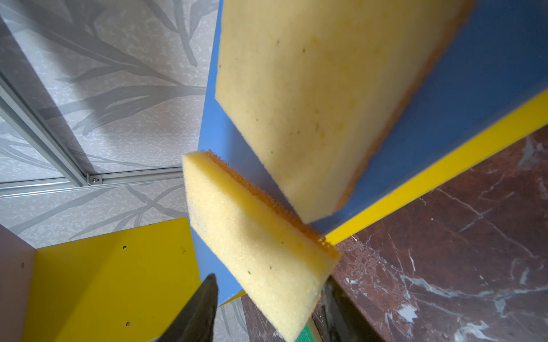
- fingertip-to-pale yellow sponge near x=324, y=67 lateral offset (cm; positive means right): 1.9
- Wrist camera up/down from the gripper axis toward the pale yellow sponge near x=324, y=67: up
- end effector to the pale yellow sponge near x=324, y=67 axial (cm): 0.7
